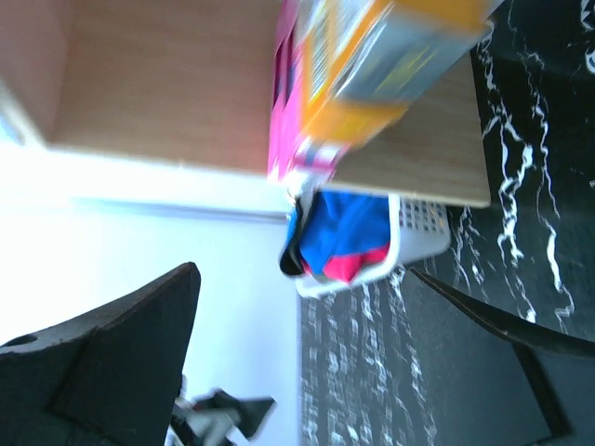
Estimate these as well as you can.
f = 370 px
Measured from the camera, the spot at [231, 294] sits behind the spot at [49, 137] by 29.7 inches.
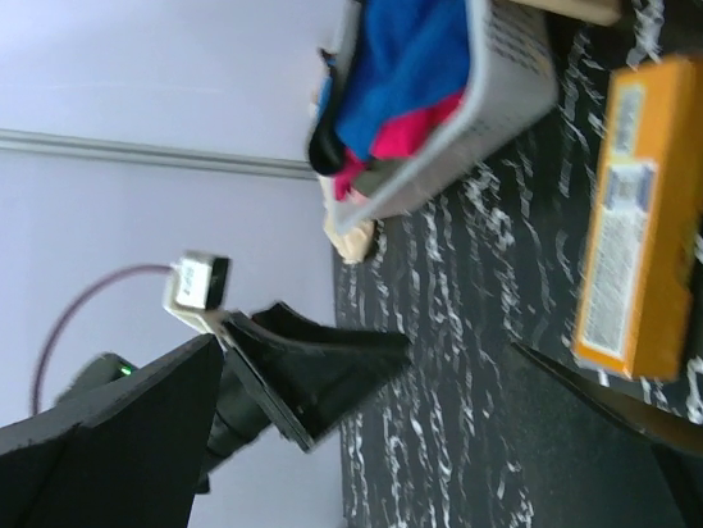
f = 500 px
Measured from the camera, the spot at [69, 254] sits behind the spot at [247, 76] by 5.0 inches.
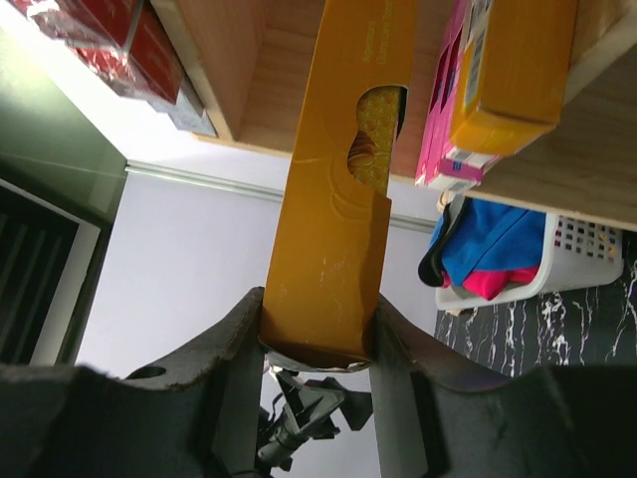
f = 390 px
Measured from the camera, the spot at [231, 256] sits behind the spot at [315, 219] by 38.3 inches.
